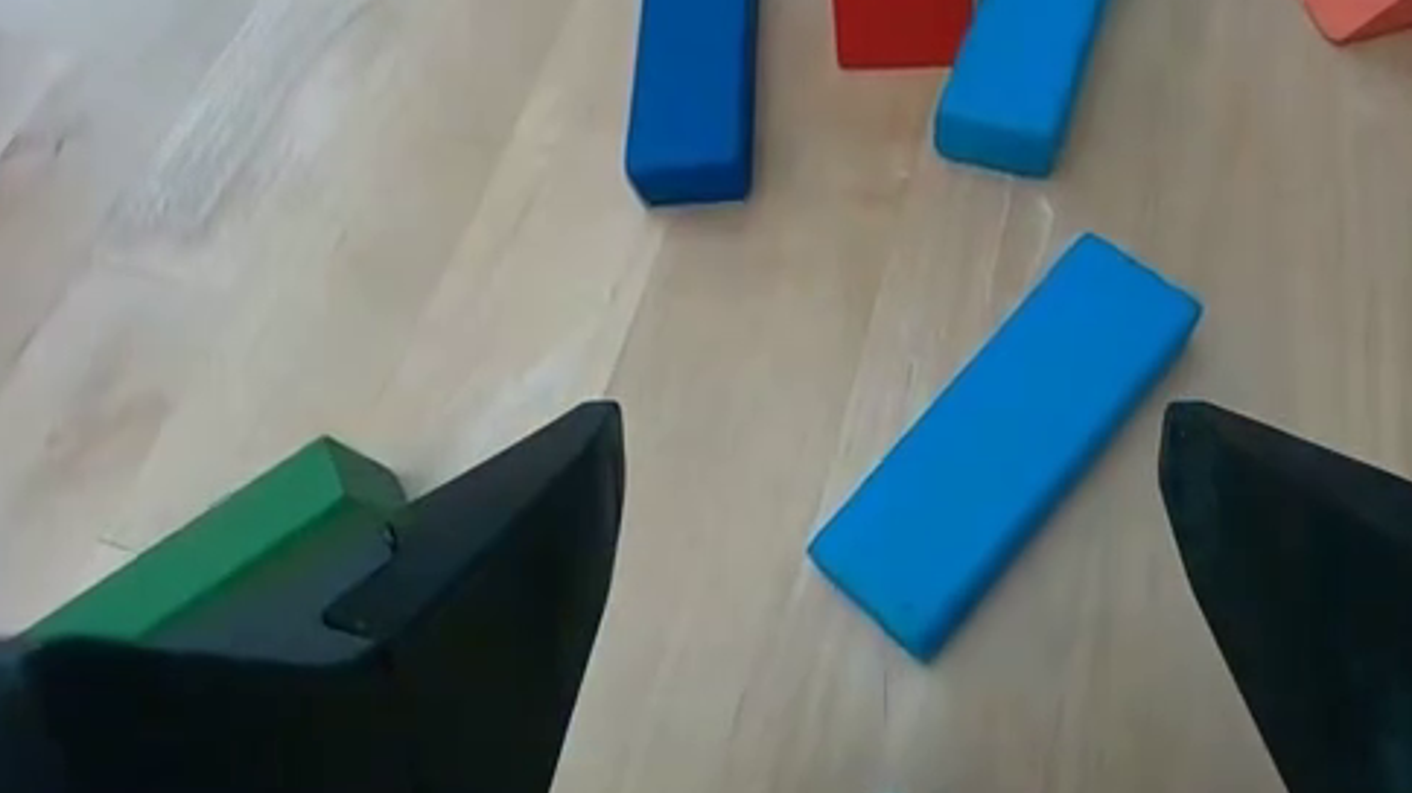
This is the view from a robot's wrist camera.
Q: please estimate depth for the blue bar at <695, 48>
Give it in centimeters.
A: 20.4 cm or so.
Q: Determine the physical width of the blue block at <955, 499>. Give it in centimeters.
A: Probably around 2.5 cm.
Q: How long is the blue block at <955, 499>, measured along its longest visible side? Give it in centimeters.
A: Roughly 7.5 cm at its longest.
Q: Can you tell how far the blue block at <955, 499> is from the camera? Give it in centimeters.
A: I'd estimate 15.2 cm.
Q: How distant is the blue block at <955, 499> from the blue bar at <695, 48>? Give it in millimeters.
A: Looks like 111 mm.
